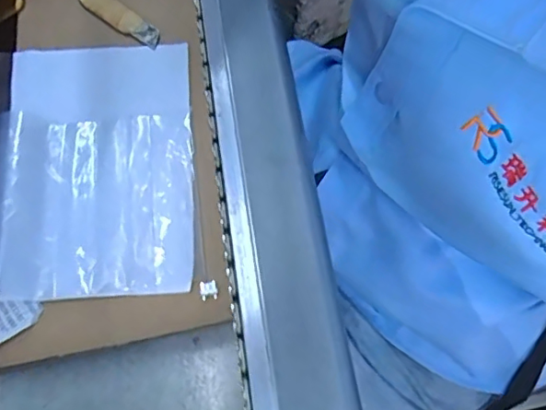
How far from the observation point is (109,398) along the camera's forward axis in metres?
0.346

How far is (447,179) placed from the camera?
0.276 metres

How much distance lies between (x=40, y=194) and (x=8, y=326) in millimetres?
102

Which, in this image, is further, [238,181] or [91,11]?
[91,11]

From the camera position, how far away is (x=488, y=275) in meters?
0.381

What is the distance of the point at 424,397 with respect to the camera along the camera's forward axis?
42.5 centimetres

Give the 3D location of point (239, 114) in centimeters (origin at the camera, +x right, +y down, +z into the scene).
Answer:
(-1.9, -5.0, 30.7)

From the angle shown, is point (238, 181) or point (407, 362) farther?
point (407, 362)

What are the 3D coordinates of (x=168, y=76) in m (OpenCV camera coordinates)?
(-0.088, -0.108, 0.461)

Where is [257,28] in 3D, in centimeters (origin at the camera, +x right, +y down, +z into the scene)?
(-1.0, -10.8, 34.1)

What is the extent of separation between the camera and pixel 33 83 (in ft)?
1.484

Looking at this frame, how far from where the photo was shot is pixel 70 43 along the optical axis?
0.485 m

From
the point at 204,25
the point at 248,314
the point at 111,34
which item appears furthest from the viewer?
the point at 111,34

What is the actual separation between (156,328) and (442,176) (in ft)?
0.682

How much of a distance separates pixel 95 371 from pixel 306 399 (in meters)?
0.177

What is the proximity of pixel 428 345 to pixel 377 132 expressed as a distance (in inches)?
7.83

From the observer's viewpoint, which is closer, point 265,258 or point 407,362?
point 265,258

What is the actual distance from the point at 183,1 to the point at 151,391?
1.219 ft

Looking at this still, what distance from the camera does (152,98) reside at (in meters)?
0.449

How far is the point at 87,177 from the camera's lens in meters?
0.416

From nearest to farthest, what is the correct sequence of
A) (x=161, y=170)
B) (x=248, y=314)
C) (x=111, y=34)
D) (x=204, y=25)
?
(x=248, y=314)
(x=204, y=25)
(x=161, y=170)
(x=111, y=34)

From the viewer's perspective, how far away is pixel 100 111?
44.5 cm

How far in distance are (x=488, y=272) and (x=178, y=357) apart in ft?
0.719
